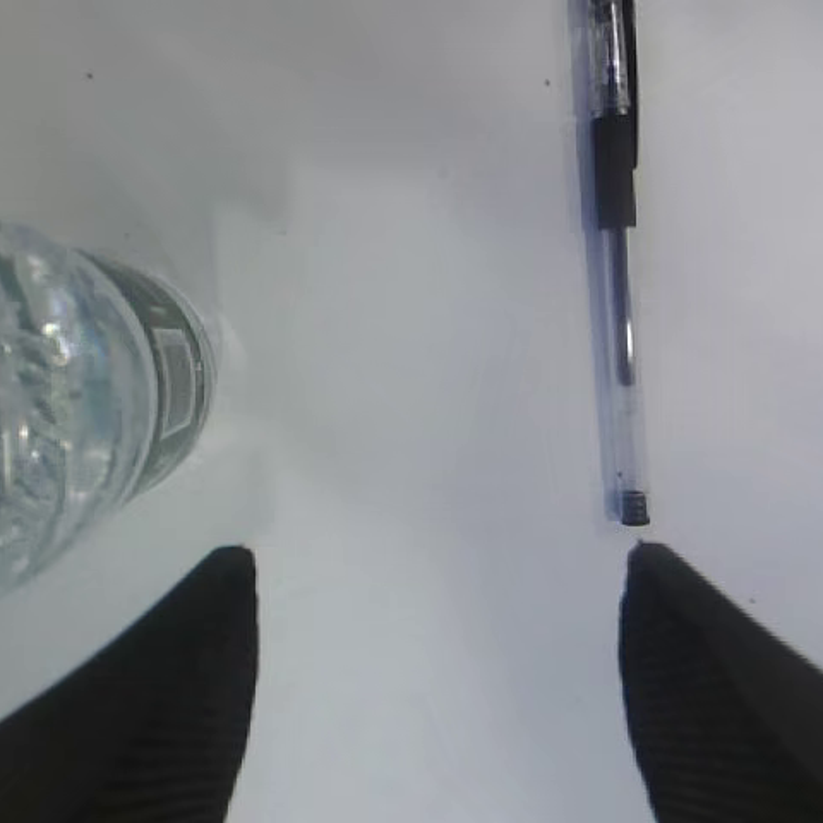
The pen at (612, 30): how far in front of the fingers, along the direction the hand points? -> About 153 millimetres
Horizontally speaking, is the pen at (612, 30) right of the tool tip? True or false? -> True
